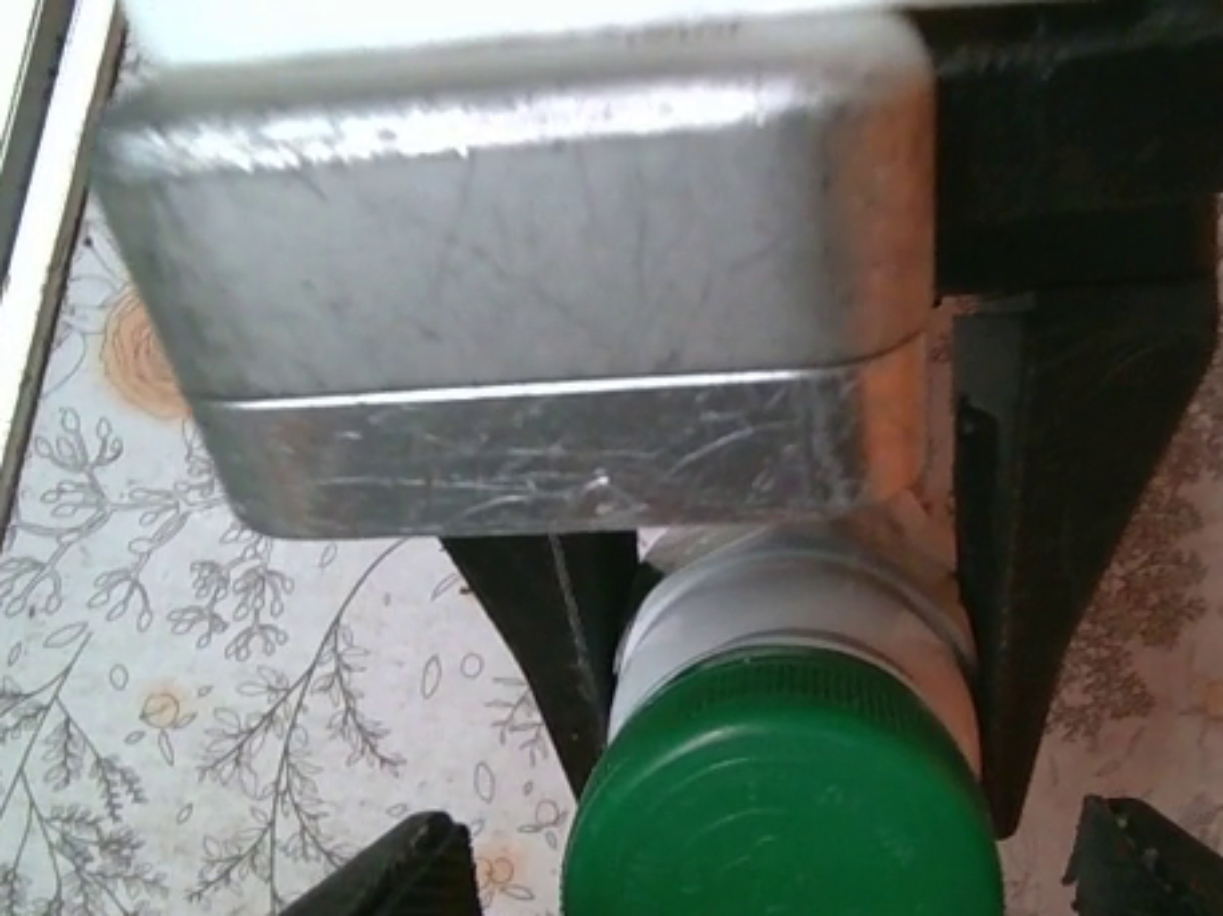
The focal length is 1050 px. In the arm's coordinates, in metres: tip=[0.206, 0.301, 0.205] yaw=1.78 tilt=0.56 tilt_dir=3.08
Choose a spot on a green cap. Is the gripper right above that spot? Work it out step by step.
Green cap: pixel (788, 893)
Where the gripper would land: (775, 851)
Error right in the image ≈ 0.001 m
Error up in the image ≈ -0.002 m
Image right, in the arm's axes = (cos(yaw), sin(yaw)) = (cos(1.78), sin(1.78)) = (-0.208, 0.978)
Image up, in the arm's axes = (-sin(yaw), cos(yaw)) = (-0.978, -0.208)
Move = error right × image right + error up × image up = 0.001 × (-0.208, 0.978) + (-0.002) × (-0.978, -0.208) = (0.002, 0.001) m
Target = tip + move = (0.206, 0.301) + (0.002, 0.001) = (0.208, 0.302) m
Distance to move = √(0.002² + 0.001²) = 0.002 m
Lined up (within 0.02 m)? 0.002 < 0.02, so yes
